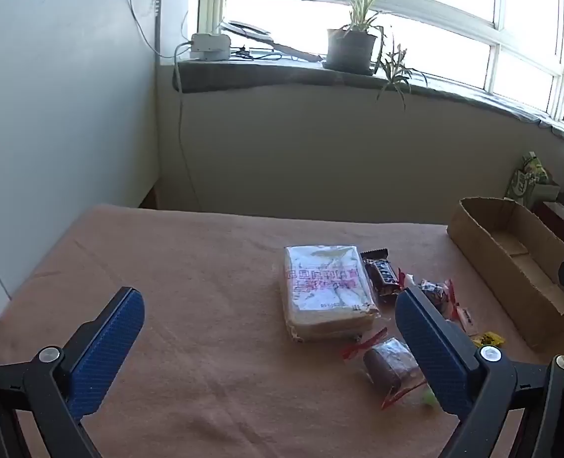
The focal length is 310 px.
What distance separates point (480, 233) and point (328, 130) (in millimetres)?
525

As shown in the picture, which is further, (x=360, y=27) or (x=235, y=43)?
(x=235, y=43)

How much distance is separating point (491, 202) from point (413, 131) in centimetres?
41.0

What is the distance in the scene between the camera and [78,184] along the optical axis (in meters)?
0.42

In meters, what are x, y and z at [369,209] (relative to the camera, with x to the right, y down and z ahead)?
(0.269, -0.057, 0.914)

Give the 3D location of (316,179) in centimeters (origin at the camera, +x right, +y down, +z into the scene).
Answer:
(9.7, -13.8, 84.9)

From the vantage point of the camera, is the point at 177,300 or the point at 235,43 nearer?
the point at 177,300

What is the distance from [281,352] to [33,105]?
41.6 cm

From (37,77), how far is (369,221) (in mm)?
913

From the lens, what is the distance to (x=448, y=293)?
1.032 feet

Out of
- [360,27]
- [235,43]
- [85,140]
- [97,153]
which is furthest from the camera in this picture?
[235,43]

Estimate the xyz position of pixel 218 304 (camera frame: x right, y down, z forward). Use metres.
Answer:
(-0.067, 0.082, 0.317)

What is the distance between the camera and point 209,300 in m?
0.32

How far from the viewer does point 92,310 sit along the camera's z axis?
278 millimetres

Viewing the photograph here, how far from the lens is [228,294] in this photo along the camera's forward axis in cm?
33.3

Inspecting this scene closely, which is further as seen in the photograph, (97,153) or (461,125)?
(461,125)

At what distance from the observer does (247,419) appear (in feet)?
0.69

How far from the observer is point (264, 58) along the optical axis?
2.835ft

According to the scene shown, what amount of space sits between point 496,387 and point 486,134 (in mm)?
1003

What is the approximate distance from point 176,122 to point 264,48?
23.48 inches

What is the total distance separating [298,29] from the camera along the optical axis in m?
1.25

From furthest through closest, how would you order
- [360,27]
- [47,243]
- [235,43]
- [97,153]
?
1. [235,43]
2. [360,27]
3. [97,153]
4. [47,243]

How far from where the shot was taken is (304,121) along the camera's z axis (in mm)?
758
